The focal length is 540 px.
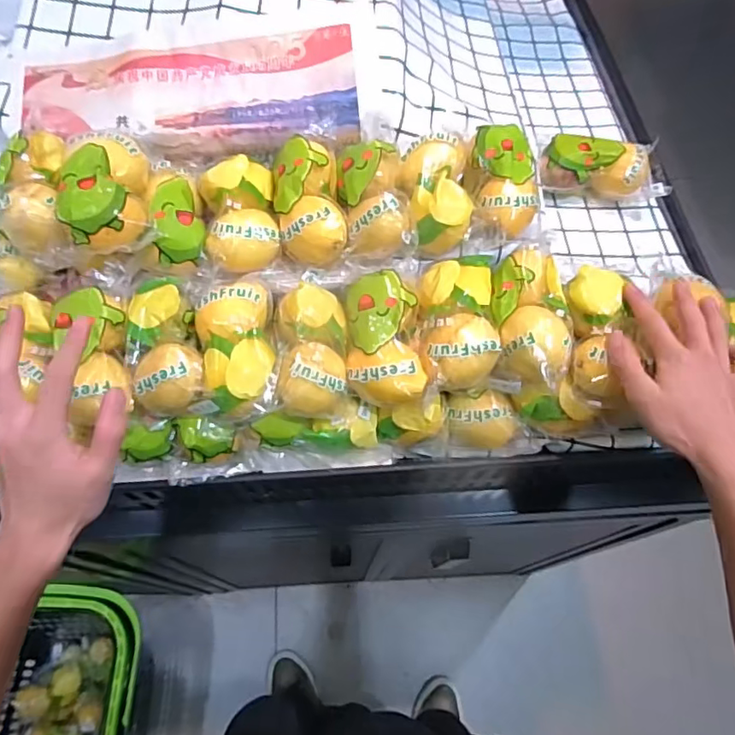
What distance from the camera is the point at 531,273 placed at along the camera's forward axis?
0.517 m

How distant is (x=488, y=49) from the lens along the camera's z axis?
2.355 feet

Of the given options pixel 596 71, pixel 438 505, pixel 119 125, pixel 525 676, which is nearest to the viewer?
pixel 119 125

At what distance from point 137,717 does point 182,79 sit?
4.268 feet

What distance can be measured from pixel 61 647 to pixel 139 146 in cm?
125.3

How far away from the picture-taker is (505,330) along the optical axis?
1.669 feet

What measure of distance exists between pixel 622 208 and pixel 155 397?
618mm

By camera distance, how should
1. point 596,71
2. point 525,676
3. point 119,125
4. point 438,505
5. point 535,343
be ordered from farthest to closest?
1. point 525,676
2. point 438,505
3. point 596,71
4. point 119,125
5. point 535,343

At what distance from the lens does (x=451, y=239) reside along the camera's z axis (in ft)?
1.744

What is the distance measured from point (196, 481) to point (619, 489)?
778mm

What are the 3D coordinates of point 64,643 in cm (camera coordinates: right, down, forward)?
(-70.8, 64.2, 127.5)

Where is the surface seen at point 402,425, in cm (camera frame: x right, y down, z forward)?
(3.4, 5.5, 52.7)

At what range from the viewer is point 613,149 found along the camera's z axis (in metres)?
0.664

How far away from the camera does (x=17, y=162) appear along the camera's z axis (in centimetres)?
47.3

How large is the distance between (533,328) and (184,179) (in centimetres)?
36.6

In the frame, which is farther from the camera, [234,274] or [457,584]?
[457,584]

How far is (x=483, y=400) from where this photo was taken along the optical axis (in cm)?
53.8

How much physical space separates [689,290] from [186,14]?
0.585m

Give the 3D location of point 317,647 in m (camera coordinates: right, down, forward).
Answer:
(-0.123, 0.676, 1.346)

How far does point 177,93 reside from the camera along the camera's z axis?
0.554 metres

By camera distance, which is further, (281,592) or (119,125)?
(281,592)

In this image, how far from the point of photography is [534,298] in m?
0.510

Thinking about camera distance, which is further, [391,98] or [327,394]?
[391,98]
